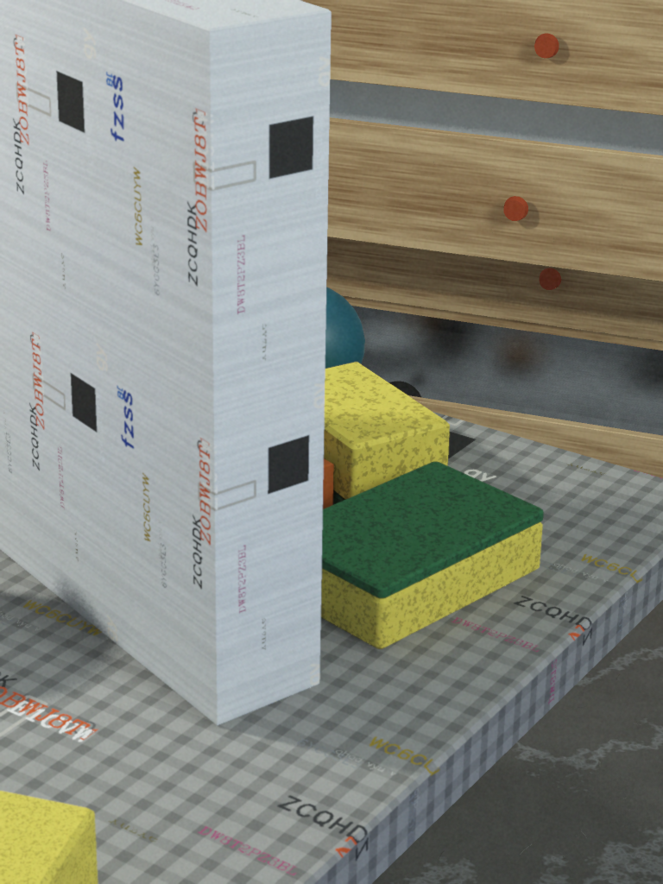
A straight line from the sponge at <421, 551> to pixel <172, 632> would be 12.4 cm long.
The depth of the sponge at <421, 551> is 83.2 cm.
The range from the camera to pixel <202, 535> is 73.3 cm.
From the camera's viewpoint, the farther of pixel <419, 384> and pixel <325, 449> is pixel <419, 384>.
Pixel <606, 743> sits 186.4 cm from the camera.
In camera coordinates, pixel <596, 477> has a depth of 97.1 cm.
